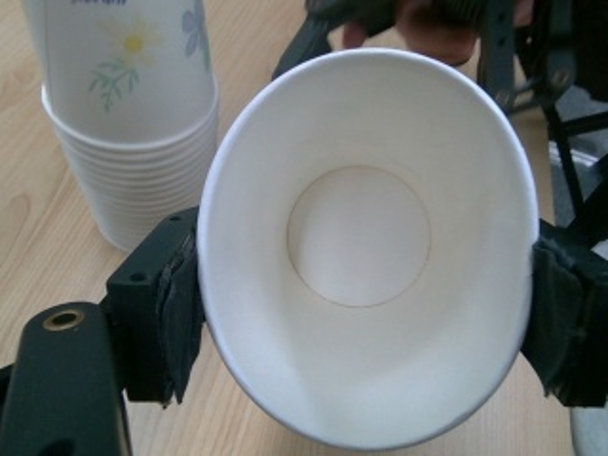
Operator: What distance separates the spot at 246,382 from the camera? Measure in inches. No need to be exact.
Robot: 3in.
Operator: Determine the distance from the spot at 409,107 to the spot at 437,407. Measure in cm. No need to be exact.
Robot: 7cm.
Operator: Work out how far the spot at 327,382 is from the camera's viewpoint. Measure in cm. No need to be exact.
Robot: 9cm.
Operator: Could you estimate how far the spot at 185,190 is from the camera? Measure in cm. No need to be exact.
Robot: 20cm.
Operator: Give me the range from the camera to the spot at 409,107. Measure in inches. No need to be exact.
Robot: 4in.
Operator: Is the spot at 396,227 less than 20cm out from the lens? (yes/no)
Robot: Yes.
